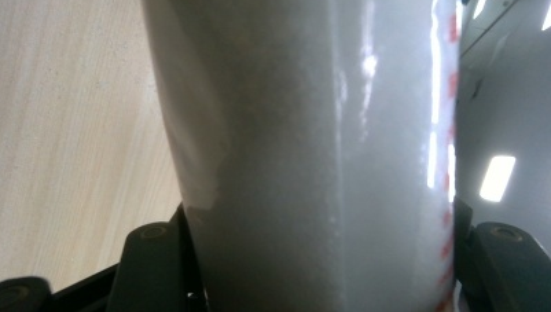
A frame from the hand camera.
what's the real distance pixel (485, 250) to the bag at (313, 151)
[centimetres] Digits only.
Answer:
4.7
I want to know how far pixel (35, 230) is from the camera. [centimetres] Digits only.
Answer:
17.6
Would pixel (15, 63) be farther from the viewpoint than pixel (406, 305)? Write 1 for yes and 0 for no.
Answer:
1
